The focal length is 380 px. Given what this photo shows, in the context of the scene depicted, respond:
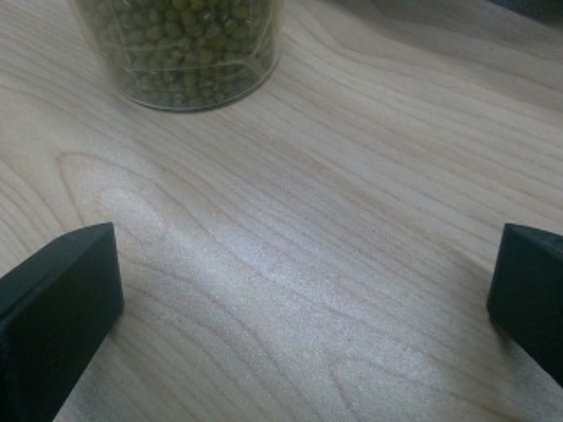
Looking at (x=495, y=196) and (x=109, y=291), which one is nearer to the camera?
(x=109, y=291)

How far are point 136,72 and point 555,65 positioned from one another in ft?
0.49

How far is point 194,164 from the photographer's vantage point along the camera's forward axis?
0.12m

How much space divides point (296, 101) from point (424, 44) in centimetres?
5.8

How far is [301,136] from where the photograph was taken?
127 mm

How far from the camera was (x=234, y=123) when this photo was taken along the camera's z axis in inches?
5.09

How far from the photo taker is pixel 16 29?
0.15 m

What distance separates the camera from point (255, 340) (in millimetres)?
97

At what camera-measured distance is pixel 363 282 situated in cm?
10.5

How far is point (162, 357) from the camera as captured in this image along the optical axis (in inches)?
3.72

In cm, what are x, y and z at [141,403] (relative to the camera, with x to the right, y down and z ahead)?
(-3.4, 4.6, 9.0)

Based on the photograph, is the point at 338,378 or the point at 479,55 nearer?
the point at 338,378

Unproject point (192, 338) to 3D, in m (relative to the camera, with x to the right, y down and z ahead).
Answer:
(-0.023, 0.033, 0.097)

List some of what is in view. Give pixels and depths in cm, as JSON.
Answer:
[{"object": "bean jar", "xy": [180, 48], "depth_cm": 11.0}]

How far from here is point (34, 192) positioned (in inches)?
4.54

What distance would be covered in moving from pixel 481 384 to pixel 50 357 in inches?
3.71

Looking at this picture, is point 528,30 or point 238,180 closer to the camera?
point 238,180

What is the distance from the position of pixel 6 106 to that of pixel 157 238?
0.259 feet
